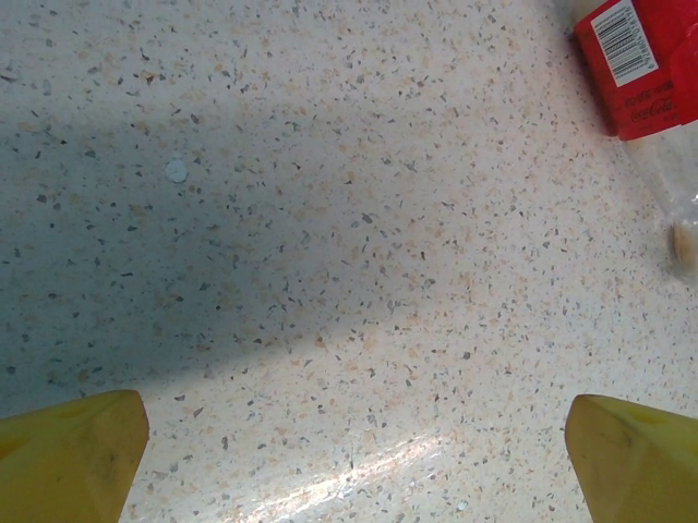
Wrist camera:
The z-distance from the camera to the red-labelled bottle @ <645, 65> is 0.195 m.
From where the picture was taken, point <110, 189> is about 0.136 m away.
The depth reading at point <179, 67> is 0.147 m.
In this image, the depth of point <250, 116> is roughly 0.155 m.
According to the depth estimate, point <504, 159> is 0.200 m from the camera.
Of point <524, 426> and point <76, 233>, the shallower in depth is point <76, 233>.
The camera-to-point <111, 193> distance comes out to 0.136 m.
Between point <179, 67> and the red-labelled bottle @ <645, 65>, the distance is 0.203 m.
